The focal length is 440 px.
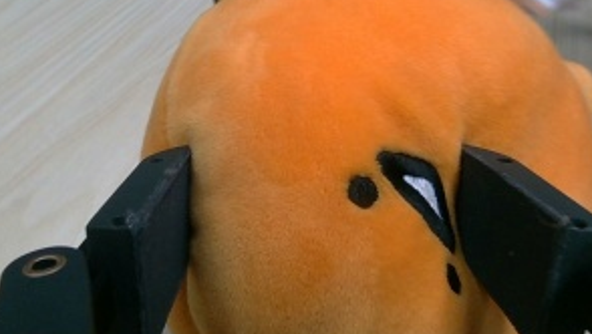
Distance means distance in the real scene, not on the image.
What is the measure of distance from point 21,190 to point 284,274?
0.497 feet

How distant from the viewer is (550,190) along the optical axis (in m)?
0.075

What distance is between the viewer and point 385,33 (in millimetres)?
88

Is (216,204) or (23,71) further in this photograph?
(23,71)

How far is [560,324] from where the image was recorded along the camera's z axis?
0.069m

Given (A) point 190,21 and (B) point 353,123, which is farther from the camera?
(A) point 190,21

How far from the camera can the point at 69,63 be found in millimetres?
227

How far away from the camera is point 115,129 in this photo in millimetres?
199

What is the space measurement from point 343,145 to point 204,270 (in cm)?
3.4

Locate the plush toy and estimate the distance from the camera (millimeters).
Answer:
[343, 168], 77 millimeters

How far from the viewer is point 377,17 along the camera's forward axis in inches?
3.54

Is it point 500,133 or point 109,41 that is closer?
point 500,133

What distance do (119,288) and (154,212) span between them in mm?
12

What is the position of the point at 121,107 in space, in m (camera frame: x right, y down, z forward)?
(-0.084, -0.029, 0.208)

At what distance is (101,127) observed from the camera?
0.199 meters

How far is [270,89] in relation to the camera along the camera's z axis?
8.2 centimetres

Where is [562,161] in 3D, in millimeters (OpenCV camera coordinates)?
(60, -1, 100)

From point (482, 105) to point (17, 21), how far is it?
0.266m
